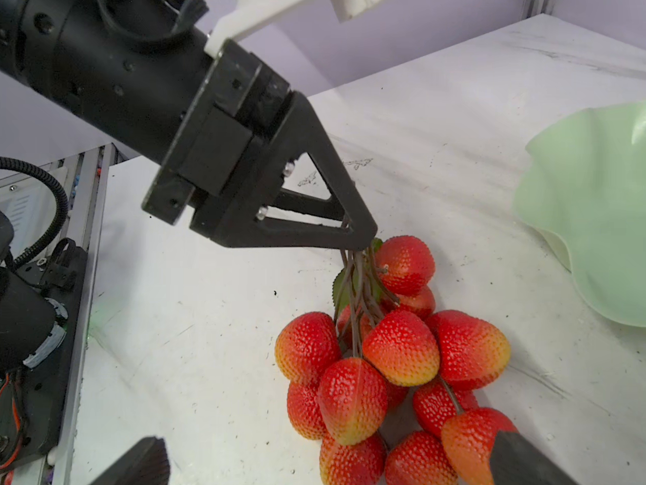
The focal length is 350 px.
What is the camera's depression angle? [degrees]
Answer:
47
